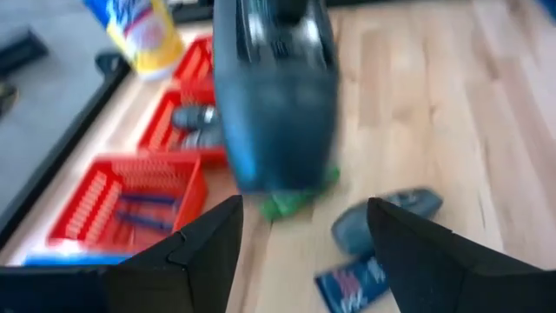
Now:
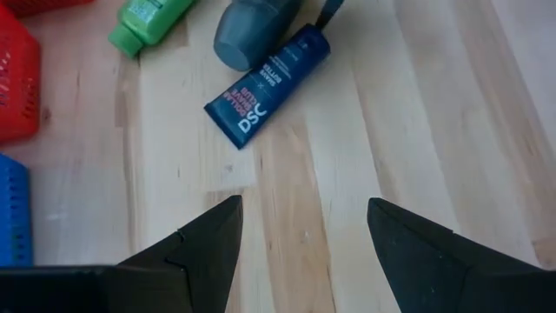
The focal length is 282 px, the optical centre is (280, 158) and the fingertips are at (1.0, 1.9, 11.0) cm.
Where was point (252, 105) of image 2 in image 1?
[356, 289]
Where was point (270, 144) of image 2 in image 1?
out of view
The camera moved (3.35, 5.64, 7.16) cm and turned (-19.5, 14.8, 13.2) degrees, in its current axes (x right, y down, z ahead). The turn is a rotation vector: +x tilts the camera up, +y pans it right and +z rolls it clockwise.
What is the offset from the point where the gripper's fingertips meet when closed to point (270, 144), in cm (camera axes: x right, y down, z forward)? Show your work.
In image 1: out of view, so can't triangulate
Depth ≈ 21.5 cm
Right of the camera = (x - centre x) · depth / focal length = (270 - 280) · 21.5 / 282 = -0.8 cm
Down from the camera = (y - centre y) · depth / focal length = (144 - 158) · 21.5 / 282 = -1.1 cm
Offset = (right, down, depth) - fingertips = (-0.8, -1.1, 21.5) - (1.0, 1.9, 11.0) = (-1.8, -3.0, 10.5) cm
Would the fingertips close on that exact spot? no
